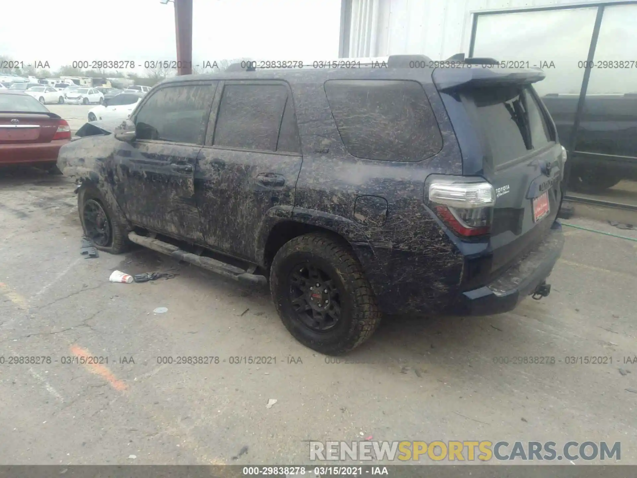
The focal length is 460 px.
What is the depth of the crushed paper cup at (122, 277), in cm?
436.7
